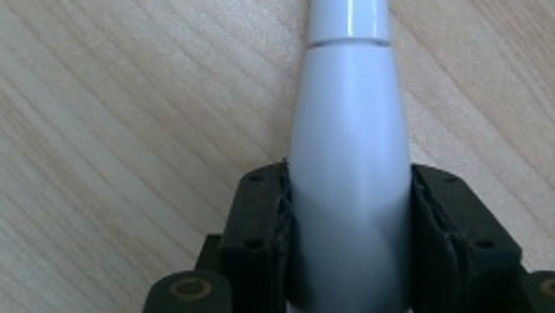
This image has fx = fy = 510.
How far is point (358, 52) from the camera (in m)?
0.085
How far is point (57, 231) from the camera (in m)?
0.108
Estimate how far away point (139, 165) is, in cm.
10.8
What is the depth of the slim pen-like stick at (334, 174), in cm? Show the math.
Actual size ≈ 2.1 cm
Edges: (290, 174), (410, 174)
Size in pixels = 410 - 290 = 120 px
Distance from the camera = focal length · actual size / size in pixels = 510 · 2.1 / 120 = 8.9 cm
